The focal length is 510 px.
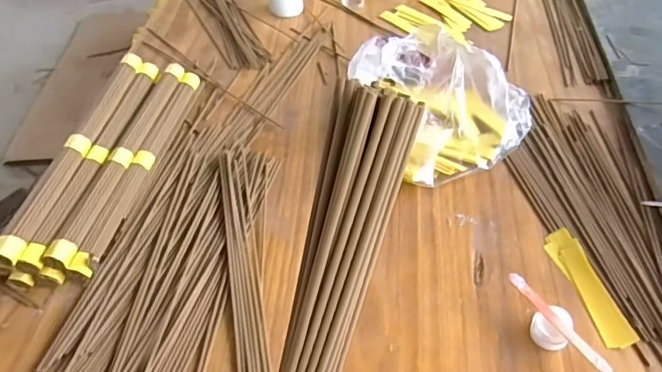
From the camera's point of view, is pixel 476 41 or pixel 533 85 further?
pixel 476 41

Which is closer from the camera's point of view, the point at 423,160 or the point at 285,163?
the point at 423,160

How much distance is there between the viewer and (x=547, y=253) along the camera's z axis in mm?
517

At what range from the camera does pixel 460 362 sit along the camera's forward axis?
45.3 centimetres

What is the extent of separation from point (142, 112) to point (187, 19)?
0.256m

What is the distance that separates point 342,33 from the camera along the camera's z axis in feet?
2.697

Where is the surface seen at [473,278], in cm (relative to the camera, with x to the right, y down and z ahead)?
(14.8, 9.6, 50.8)

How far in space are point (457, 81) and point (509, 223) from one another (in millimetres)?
199

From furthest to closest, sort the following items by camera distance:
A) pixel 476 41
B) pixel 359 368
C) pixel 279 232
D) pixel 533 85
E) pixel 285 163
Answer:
pixel 476 41 → pixel 533 85 → pixel 285 163 → pixel 279 232 → pixel 359 368

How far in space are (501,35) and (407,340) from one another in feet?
1.772

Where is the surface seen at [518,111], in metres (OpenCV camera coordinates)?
(0.242, -0.096, 0.628)

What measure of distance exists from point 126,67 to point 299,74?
221mm

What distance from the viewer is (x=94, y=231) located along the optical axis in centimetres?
57.1

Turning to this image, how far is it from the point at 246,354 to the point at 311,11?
588 mm

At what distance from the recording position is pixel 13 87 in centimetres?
152.4

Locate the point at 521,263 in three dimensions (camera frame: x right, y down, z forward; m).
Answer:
(0.202, 0.082, 0.513)

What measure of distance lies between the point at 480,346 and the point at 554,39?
0.538 m

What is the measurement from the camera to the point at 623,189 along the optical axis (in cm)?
55.4

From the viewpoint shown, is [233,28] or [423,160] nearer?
[423,160]

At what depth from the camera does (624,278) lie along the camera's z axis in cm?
48.0

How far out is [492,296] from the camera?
0.491 meters

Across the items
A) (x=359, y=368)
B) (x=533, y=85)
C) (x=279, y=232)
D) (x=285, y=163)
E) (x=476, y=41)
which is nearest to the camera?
(x=359, y=368)

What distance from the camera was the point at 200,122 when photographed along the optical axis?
694mm
